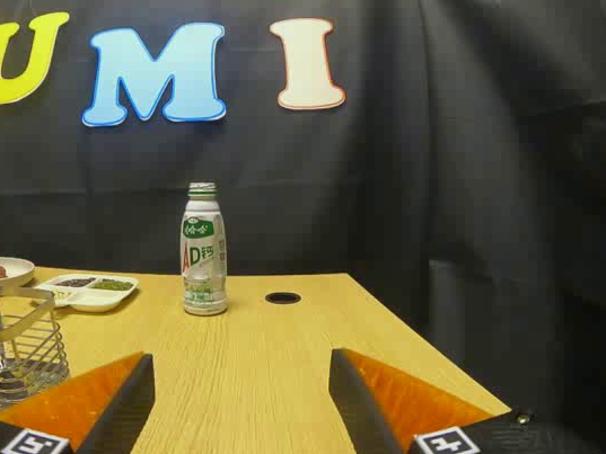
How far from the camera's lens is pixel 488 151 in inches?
26.98

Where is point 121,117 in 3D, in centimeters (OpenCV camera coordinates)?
(-40.6, -28.6, 73.2)

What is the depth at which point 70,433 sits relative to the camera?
0.073 m

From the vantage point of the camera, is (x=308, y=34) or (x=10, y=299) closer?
(x=10, y=299)

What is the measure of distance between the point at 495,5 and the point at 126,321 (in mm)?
984

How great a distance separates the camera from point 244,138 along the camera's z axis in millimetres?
796

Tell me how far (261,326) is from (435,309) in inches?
19.20

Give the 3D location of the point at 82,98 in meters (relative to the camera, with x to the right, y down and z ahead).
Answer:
(-0.506, -0.346, 0.704)

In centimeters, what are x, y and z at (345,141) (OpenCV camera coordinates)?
(10.2, -22.3, 82.3)

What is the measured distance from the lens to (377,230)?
85.1cm

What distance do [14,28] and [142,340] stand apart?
3.303ft

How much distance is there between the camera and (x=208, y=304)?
464 mm

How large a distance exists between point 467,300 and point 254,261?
1.563 feet

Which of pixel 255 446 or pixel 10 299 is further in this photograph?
pixel 10 299

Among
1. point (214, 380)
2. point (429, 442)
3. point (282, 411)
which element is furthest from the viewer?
point (214, 380)

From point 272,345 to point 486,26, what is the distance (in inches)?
32.92

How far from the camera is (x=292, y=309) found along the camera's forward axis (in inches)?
20.07

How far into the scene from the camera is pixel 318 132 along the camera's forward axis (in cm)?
82.1

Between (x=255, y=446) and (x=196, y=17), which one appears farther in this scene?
(x=196, y=17)

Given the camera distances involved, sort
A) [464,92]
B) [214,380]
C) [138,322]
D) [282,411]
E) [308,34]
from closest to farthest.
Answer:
1. [282,411]
2. [214,380]
3. [138,322]
4. [464,92]
5. [308,34]

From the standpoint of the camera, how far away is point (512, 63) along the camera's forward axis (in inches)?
23.73

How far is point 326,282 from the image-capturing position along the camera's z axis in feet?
2.244

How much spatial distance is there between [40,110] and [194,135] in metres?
0.402
